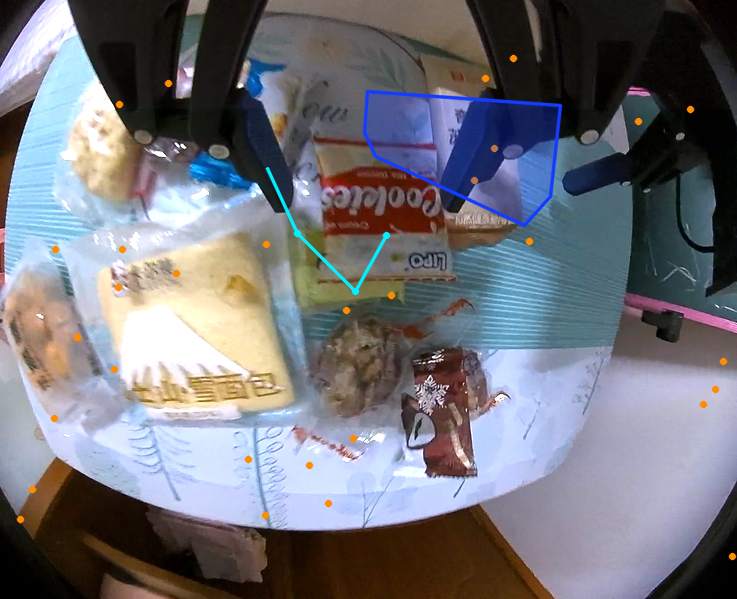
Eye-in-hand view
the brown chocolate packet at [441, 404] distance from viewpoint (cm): 14
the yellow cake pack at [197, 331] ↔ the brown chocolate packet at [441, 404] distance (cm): 13
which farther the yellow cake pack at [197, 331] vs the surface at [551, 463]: surface at [551, 463]
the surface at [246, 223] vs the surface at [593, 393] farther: surface at [593, 393]
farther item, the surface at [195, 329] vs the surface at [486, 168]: surface at [195, 329]
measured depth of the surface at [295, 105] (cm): 12
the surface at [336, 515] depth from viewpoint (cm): 18
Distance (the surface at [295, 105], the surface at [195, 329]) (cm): 12
